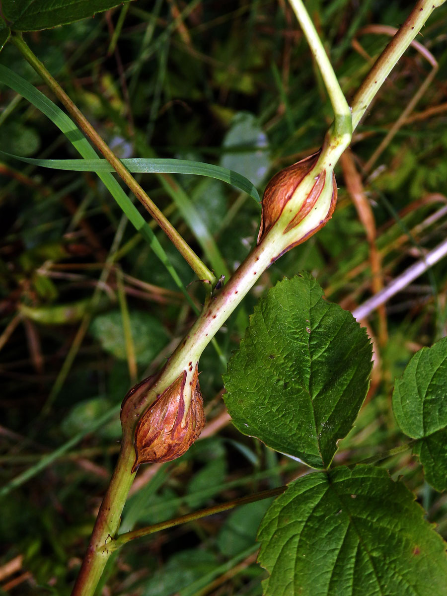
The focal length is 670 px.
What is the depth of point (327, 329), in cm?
15.1
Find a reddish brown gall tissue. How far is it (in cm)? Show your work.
Pixel: (169, 423)
Edges: (133, 471), (197, 370)
Apparent size = sqrt((197 - 133)^2 + (471 - 370)^2) = 120 px
Actual size ≈ 2.4 cm
Distance from the camera = focal length * actual size / apparent size = 670 * 2.4 / 120 = 13.4 cm
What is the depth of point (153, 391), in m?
0.13
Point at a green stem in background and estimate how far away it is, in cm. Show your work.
Pixel: (116, 164)
Edges: (12, 35), (212, 283)
Apparent size = sqrt((212 - 12)^2 + (283 - 35)^2) = 319 px
Actual size ≈ 6.7 cm
Distance from the camera = focal length * actual size / apparent size = 670 * 6.7 / 319 = 14.1 cm
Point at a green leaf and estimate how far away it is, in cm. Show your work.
Pixel: (299, 372)
Edges: (294, 456), (304, 273)
Apparent size = sqrt((304 - 294)^2 + (456 - 273)^2) = 183 px
Actual size ≈ 4.0 cm
Distance from the camera = focal length * actual size / apparent size = 670 * 4.0 / 183 = 14.6 cm
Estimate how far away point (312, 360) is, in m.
0.15
